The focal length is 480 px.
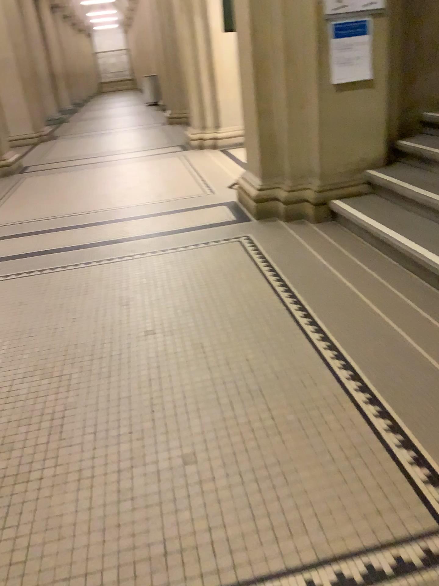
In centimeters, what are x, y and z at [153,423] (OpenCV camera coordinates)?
(-25, 52, 183)

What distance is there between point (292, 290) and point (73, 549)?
1765 mm

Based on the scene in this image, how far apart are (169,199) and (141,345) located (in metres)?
2.82

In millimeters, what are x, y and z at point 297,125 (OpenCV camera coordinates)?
(604, -1231, 3711)

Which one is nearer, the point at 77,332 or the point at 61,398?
the point at 61,398

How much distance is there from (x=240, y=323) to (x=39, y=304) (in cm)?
130

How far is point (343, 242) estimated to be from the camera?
11.0ft

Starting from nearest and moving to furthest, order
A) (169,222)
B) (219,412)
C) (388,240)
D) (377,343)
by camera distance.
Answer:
(219,412) < (377,343) < (388,240) < (169,222)

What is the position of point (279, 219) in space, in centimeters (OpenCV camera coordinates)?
(49, -54, 391)

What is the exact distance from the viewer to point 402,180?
338 centimetres

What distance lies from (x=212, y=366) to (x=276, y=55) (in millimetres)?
2555

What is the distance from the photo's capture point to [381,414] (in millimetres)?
1741

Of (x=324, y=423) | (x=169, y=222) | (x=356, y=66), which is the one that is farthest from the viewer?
(x=169, y=222)

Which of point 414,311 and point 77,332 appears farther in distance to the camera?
point 77,332

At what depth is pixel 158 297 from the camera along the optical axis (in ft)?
9.40

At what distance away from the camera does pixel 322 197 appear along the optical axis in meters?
3.78

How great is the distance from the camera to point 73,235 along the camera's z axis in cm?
421

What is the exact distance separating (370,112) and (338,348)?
2109 millimetres

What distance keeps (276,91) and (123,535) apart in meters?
3.25

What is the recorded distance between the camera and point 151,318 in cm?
263

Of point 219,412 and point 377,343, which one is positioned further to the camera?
point 377,343

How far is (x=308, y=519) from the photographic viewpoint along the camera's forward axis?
138 cm

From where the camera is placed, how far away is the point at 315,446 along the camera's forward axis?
1645 millimetres
